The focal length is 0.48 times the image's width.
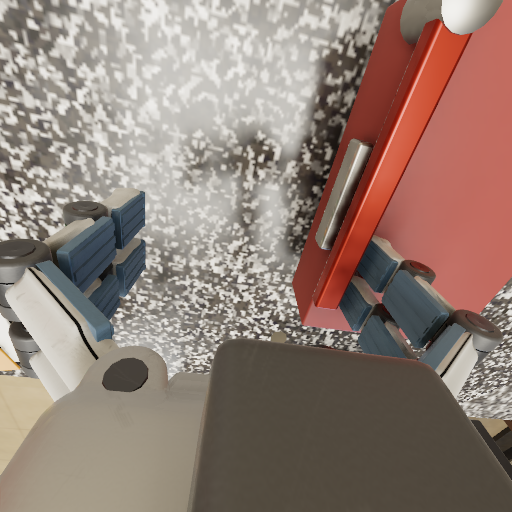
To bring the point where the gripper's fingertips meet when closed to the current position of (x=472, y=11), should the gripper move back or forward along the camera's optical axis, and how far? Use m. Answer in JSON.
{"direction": "back", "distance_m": 0.068}

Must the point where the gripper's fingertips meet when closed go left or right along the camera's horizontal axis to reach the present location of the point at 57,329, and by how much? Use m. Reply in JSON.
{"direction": "left", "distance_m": 0.044}

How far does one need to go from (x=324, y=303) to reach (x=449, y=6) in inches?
4.97

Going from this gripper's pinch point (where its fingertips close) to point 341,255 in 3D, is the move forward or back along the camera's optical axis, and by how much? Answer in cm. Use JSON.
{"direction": "back", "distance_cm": 1.9}

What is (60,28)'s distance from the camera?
0.498 ft

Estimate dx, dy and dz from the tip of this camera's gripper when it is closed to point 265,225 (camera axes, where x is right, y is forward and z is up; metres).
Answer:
(0.009, 0.072, 0.023)

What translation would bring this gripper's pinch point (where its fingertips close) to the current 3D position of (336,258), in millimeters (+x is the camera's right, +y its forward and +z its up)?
(43, -17, -4)

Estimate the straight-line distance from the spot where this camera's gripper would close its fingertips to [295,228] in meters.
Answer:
0.09

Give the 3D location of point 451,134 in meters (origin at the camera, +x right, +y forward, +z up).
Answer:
(0.089, 0.119, 0.056)

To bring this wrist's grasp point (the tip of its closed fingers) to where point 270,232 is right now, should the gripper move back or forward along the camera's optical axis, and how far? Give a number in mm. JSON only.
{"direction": "forward", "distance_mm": 76}

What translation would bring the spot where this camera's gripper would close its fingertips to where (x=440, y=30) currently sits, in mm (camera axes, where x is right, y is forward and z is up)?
(62, -64, 72)

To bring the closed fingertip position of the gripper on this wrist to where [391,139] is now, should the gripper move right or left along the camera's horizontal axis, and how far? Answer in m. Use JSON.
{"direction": "right", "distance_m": 0.055}

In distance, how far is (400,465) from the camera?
2.4cm

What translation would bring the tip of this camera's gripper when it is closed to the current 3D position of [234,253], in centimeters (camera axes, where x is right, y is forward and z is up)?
(-1.8, 8.6, -0.1)

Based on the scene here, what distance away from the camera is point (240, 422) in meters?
0.02

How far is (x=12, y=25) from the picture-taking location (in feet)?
0.49

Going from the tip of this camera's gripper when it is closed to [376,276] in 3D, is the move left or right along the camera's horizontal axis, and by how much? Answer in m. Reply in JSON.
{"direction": "right", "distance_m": 0.062}

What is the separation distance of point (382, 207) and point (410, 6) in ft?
0.24

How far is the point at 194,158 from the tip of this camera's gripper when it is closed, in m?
0.09
